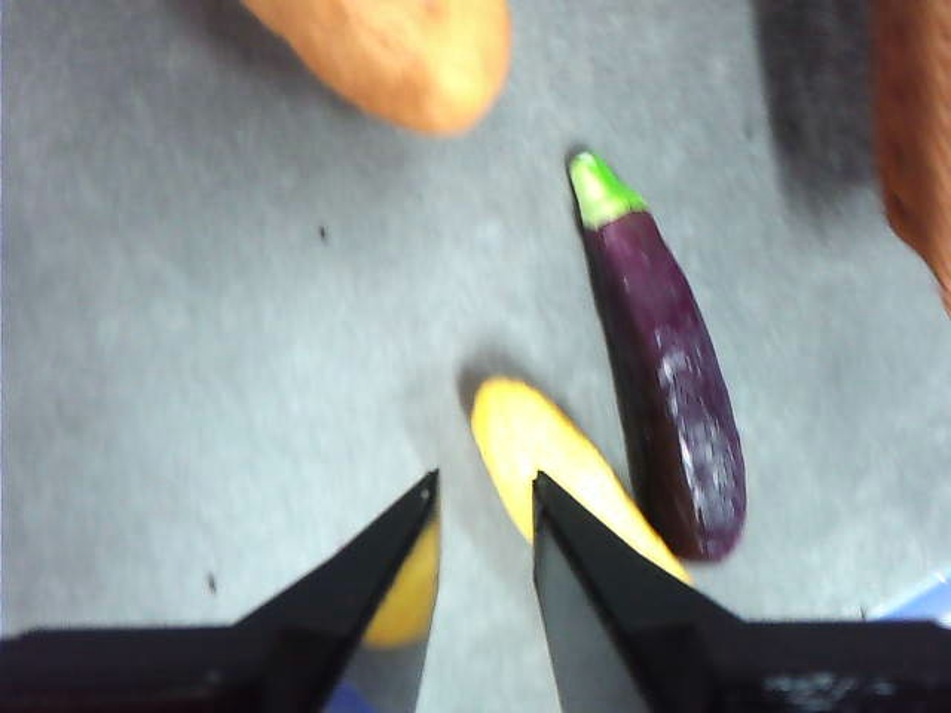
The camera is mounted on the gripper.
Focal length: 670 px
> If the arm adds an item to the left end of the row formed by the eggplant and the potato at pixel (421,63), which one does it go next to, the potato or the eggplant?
the potato
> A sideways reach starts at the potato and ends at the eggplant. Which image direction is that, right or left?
right
